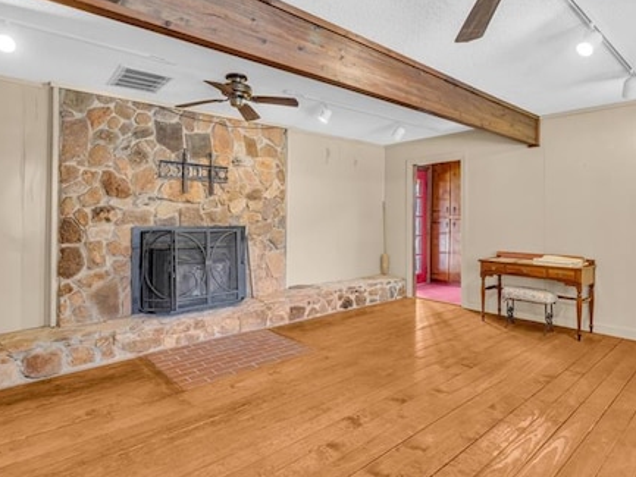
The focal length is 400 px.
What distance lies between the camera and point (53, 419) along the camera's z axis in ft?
8.50

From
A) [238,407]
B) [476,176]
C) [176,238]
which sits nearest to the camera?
[238,407]

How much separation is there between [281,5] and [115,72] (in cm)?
177

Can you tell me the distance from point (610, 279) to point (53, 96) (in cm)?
556

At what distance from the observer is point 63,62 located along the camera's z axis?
9.72ft

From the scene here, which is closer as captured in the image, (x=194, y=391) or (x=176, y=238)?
(x=194, y=391)

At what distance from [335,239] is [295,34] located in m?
3.67

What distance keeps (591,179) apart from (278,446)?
3.98 m

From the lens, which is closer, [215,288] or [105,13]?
[105,13]

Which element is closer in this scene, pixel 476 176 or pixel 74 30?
pixel 74 30

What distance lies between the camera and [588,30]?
89.8 inches

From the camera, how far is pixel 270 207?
4881 mm

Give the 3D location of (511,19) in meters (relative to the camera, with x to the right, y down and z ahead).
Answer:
(1.13, -1.27, 2.19)

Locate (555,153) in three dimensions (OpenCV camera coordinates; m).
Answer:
(2.65, -0.95, 4.27)

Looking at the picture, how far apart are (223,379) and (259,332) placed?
1.15 metres

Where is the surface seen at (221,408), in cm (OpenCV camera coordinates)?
(-61, 109, 266)

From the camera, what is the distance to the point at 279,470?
6.68 feet

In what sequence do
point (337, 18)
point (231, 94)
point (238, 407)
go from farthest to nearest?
point (231, 94), point (238, 407), point (337, 18)

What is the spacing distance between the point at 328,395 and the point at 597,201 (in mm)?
3405

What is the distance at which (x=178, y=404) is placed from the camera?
273 centimetres

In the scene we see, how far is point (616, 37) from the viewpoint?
240cm

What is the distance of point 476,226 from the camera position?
16.5ft

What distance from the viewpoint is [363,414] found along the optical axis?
2548mm
